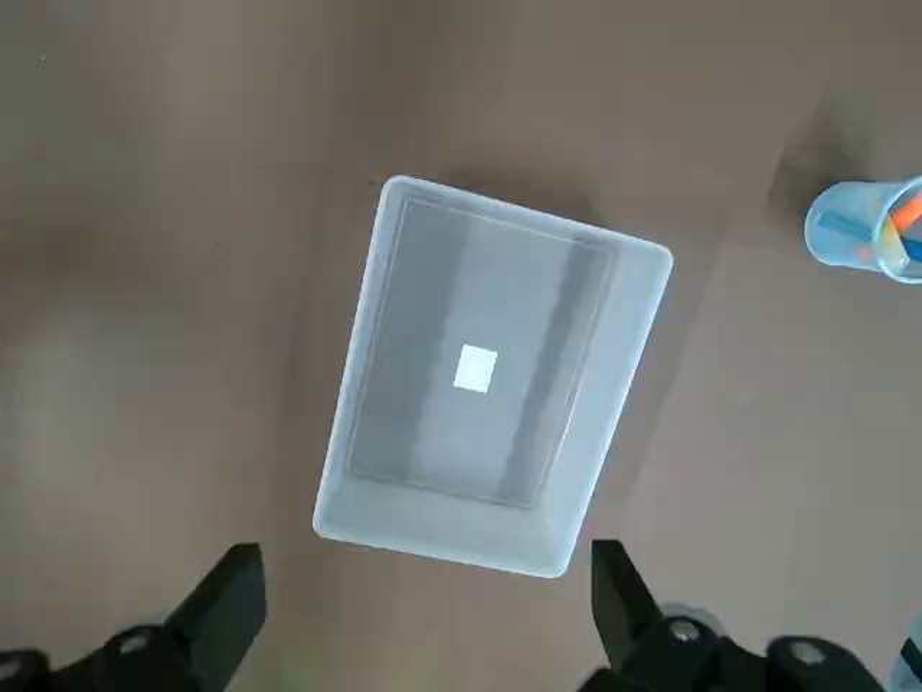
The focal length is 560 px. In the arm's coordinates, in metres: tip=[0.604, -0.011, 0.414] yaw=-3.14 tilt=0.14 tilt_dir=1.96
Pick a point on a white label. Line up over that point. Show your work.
White label: pixel (476, 364)
Spot straight below the gripper: (433, 302)
Error right in the image ≈ 0.043 m
Error up in the image ≈ -0.064 m
Image right, in the arm's axes = (cos(yaw), sin(yaw)) = (cos(-3.14), sin(-3.14)) = (-1.000, -0.002)
Image up, in the arm's axes = (-sin(yaw), cos(yaw)) = (0.002, -1.000)
Move = error right · image right + error up · image up = 0.043 · (-1.000, -0.002) + (-0.064) · (0.002, -1.000) = (-0.043, 0.064) m
Target = tip + move = (0.604, -0.011) + (-0.043, 0.064) = (0.561, 0.053) m
Length of the move = √((-0.043)² + 0.064²) = 0.077 m
Already lined up (within 0.02 m)? 0.077 ≥ 0.02, so no
